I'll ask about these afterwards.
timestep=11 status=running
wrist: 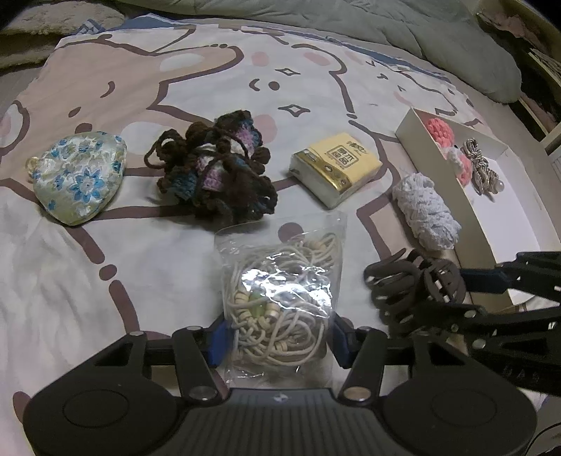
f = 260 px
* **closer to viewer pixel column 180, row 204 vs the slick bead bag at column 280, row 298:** The slick bead bag at column 280, row 298.
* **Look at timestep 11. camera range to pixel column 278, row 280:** 137 millimetres.
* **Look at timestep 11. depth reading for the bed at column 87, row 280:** 152 millimetres.
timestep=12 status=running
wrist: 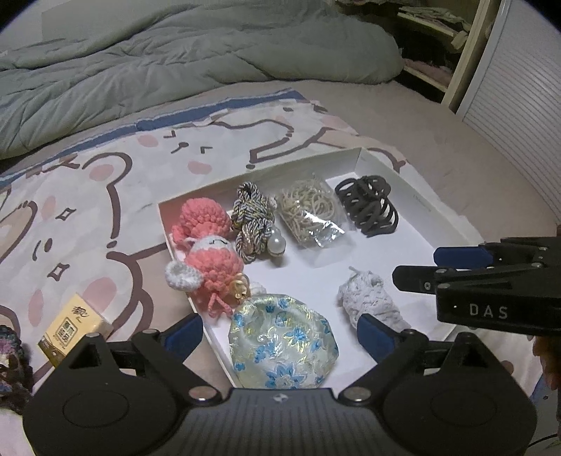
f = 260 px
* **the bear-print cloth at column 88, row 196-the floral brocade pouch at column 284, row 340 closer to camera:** The floral brocade pouch.
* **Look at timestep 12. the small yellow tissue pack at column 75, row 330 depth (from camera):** 178 millimetres.
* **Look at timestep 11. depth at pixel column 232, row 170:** 165 millimetres.
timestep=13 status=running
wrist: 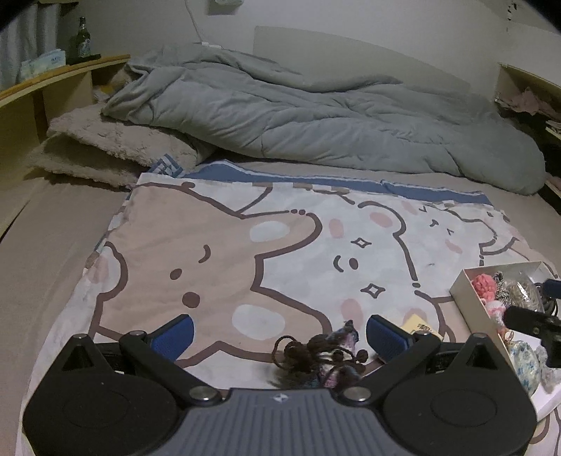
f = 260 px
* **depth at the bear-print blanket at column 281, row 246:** 406 millimetres.
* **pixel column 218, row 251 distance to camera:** 389 millimetres.
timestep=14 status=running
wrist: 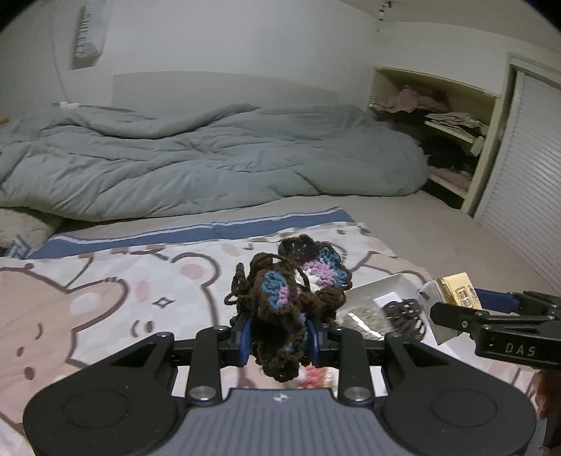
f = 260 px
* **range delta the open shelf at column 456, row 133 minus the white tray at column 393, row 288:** 419 millimetres.
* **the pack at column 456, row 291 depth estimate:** 185 millimetres.
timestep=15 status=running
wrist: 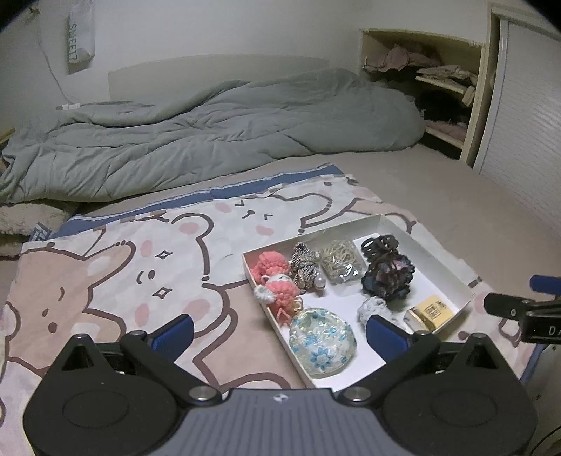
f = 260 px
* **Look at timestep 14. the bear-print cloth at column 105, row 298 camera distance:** 385 millimetres.
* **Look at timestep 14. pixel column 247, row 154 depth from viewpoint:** 808 millimetres.
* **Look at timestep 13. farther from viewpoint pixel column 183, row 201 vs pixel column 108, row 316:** Pixel column 183, row 201.
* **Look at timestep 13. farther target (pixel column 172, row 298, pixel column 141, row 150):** Pixel column 141, row 150.
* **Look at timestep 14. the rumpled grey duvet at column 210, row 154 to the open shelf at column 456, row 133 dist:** 1109 millimetres.
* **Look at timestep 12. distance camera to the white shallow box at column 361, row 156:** 385 millimetres.
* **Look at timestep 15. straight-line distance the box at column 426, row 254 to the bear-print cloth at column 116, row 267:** 616 millimetres.
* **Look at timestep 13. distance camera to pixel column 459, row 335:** 299 millimetres.
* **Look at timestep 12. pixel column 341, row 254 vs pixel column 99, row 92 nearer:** Pixel column 341, row 254.
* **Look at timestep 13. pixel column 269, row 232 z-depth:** 425 millimetres.
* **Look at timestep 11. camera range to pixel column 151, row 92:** 244 millimetres.
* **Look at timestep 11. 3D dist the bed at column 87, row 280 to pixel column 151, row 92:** 237 millimetres.
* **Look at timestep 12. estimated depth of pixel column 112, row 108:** 464 millimetres.
